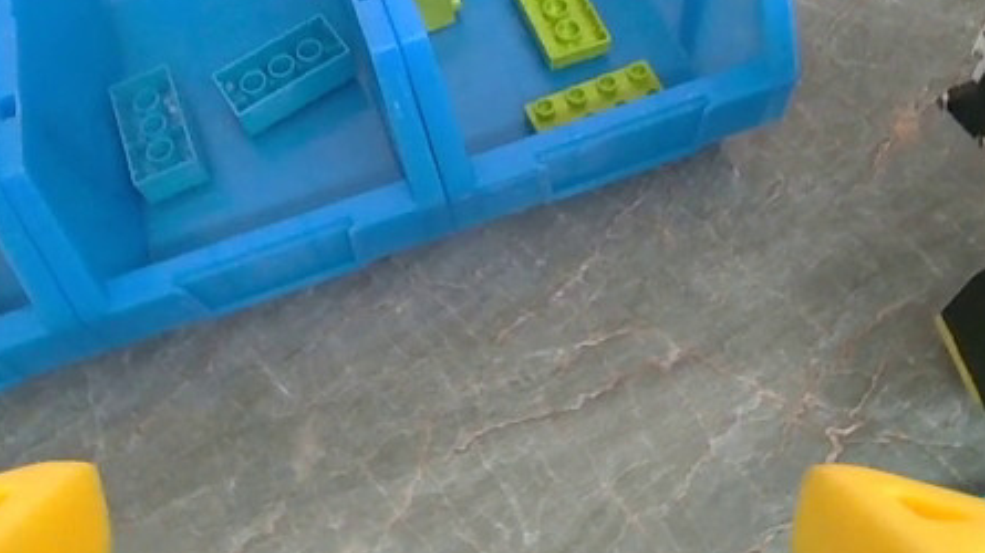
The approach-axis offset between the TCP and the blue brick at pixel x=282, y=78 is 337mm.
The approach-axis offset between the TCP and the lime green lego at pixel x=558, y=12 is 368mm.
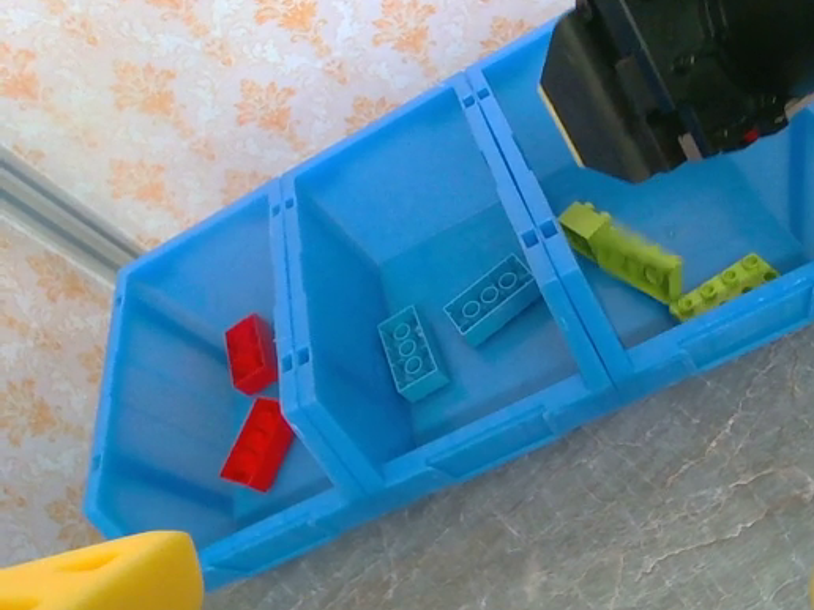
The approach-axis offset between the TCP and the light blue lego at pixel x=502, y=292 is 337mm.
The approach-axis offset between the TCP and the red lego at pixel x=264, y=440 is 298mm.
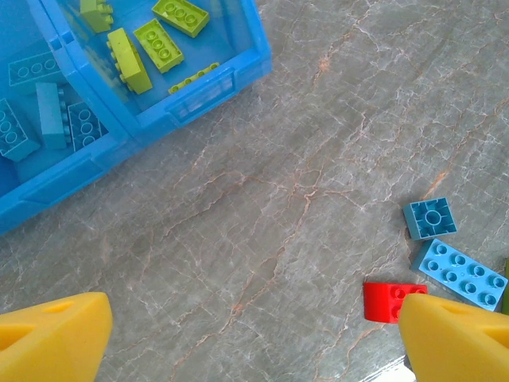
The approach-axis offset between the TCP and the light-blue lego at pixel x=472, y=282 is 132mm.
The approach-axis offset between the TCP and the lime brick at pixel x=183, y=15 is 346mm.
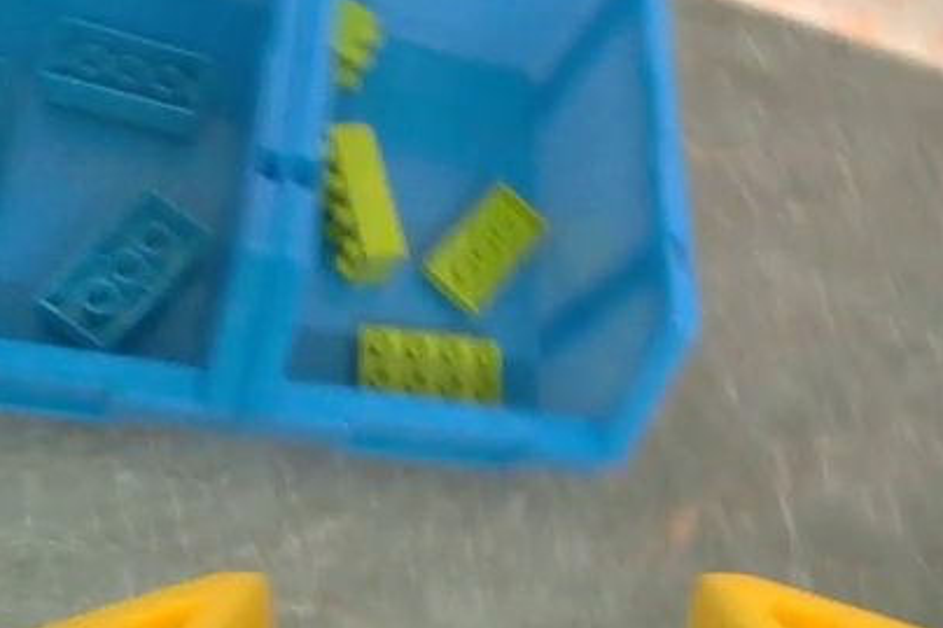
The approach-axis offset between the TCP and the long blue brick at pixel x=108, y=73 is 313mm.
